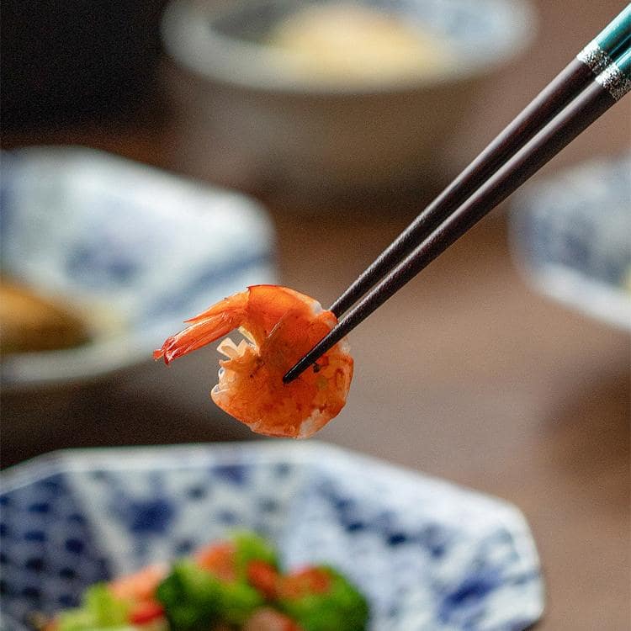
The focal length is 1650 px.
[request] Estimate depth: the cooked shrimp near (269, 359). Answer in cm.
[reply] 42.2
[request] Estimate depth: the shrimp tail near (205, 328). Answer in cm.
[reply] 41.3
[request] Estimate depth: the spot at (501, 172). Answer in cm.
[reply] 37.9
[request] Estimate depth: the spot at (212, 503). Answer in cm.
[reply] 54.1
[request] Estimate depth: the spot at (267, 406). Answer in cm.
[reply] 42.2
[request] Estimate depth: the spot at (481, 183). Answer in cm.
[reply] 38.5
